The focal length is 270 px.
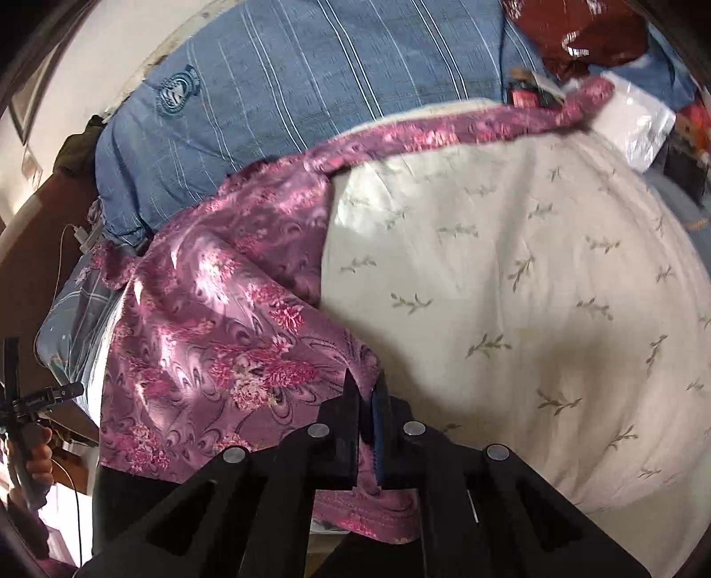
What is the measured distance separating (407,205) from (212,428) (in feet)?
0.658

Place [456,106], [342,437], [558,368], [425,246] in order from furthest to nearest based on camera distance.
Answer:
[456,106] > [425,246] > [558,368] > [342,437]

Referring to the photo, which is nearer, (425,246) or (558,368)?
(558,368)

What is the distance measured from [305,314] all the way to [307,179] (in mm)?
200

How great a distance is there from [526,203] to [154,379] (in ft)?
1.020

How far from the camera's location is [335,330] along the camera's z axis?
12.8cm

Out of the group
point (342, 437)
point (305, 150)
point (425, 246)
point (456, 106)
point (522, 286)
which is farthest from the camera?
point (305, 150)

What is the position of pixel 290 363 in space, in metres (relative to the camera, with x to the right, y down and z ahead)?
(-0.036, 0.031, 0.135)

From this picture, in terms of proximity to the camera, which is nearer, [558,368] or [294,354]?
[558,368]

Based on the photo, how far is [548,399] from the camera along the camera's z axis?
0.323ft

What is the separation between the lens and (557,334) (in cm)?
10.9

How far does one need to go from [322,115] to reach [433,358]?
1.417 feet

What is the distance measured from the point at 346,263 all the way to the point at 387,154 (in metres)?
0.150

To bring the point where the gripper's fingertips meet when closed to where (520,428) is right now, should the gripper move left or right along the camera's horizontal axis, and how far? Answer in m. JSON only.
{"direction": "right", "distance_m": 0.070}

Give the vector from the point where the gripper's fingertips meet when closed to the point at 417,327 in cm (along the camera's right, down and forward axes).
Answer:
(2.8, -2.4, 0.9)

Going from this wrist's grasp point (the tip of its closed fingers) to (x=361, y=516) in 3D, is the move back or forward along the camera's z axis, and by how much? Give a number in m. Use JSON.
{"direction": "back", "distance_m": 0.040}

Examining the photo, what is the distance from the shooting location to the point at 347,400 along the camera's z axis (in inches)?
3.75

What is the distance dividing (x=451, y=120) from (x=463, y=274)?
226 mm

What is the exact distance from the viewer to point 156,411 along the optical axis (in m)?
0.148

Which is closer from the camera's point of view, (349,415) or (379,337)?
(349,415)

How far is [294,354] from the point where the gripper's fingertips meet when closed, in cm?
3.7

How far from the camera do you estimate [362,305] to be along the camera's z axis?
0.158 metres

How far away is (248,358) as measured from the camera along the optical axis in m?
0.146

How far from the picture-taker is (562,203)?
0.453 feet

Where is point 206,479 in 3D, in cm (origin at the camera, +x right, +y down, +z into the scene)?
(-4.0, 4.6, 5.2)

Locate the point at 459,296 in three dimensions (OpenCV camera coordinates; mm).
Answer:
(52, -4, 137)

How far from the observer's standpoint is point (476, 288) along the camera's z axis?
0.443ft
